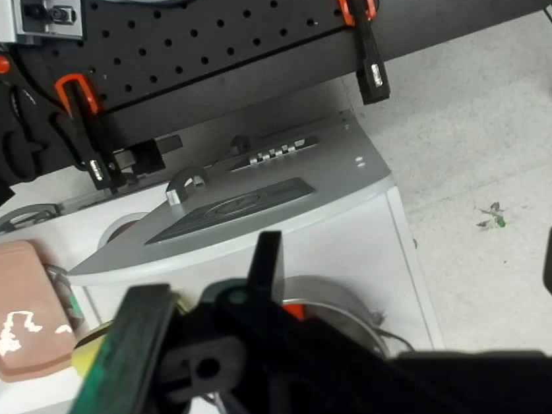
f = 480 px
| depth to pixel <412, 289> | 35.4 cm. |
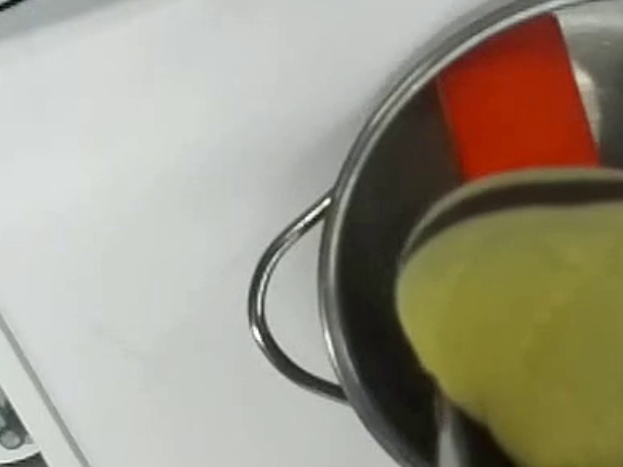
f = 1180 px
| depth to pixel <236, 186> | 29.4 cm. |
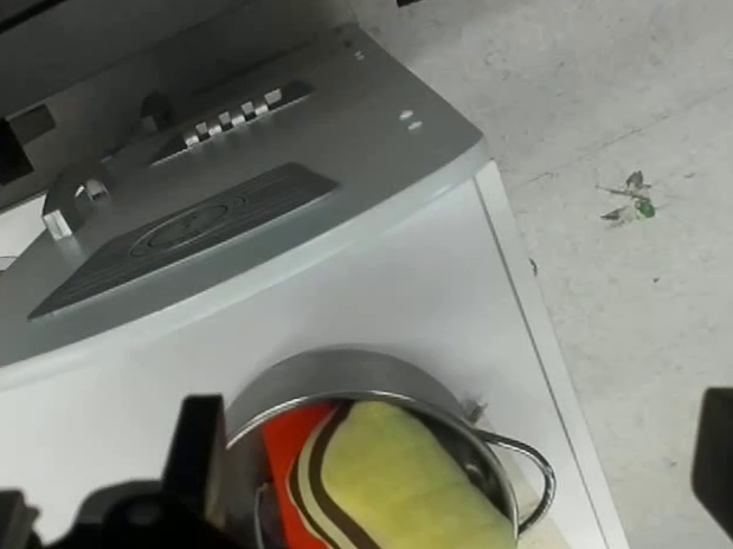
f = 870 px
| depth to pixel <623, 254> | 119.7 cm. |
